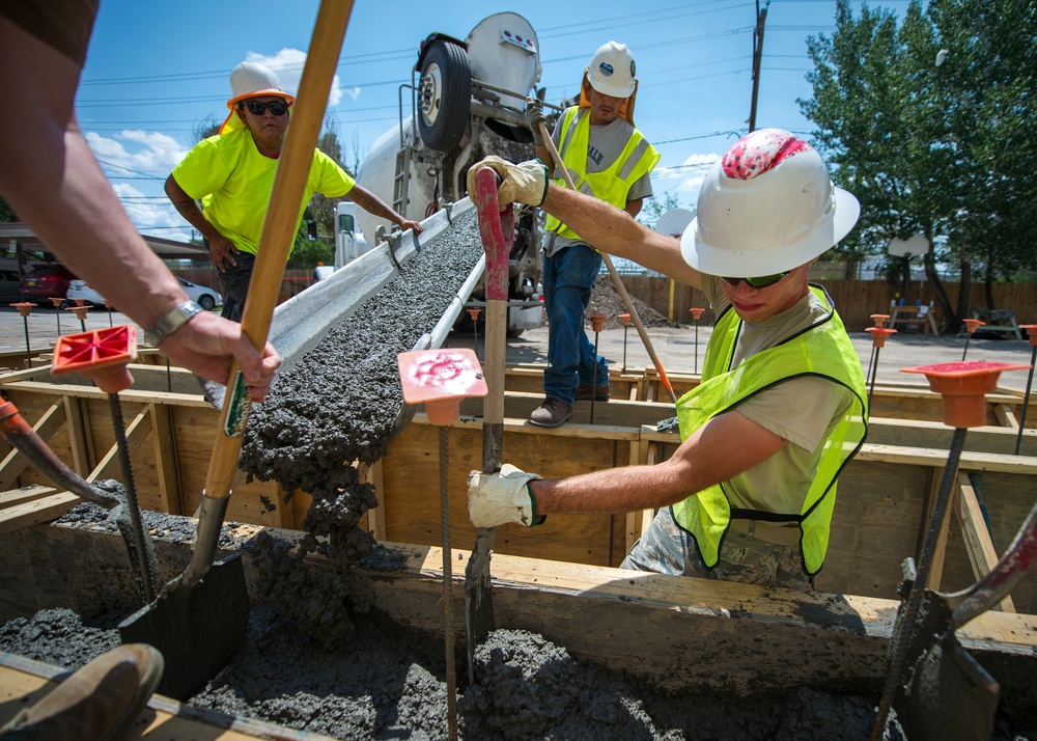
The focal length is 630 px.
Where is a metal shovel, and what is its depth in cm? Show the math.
Position in the image: (494, 400)
Edges: (473, 682), (494, 171)
Apparent size = √((494 − 473)² + (682 − 171)²) = 511 px
True size ≈ 92.3 cm
Depth = focal length × true size ÷ apparent size = 630 × 92.3 ÷ 511 = 113.8 cm
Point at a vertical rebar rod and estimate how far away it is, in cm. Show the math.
Position in the image: (131, 497)
Edges: (112, 393), (151, 601)
Apparent size = √((151 − 112)² + (601 − 393)²) = 212 px
True size ≈ 37.0 cm
Depth = focal length × true size ÷ apparent size = 630 × 37.0 ÷ 212 = 110.0 cm
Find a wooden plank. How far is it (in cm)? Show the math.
Position in the image: (977, 534)
Edges: (958, 473), (1005, 611)
Apparent size = √((1005 − 958)² + (611 − 473)²) = 146 px
True size ≈ 37.8 cm
Depth = focal length × true size ÷ apparent size = 630 × 37.8 ÷ 146 = 163.1 cm
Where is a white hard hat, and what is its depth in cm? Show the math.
Position in the image: (765, 208)
Edges: (680, 251), (828, 176)
Apparent size = √((828 − 680)² + (251 − 176)²) = 166 px
True size ≈ 29.4 cm
Depth = focal length × true size ÷ apparent size = 630 × 29.4 ÷ 166 = 111.6 cm
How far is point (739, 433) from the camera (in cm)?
107.6
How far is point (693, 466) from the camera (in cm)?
108.1
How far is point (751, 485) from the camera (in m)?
1.211
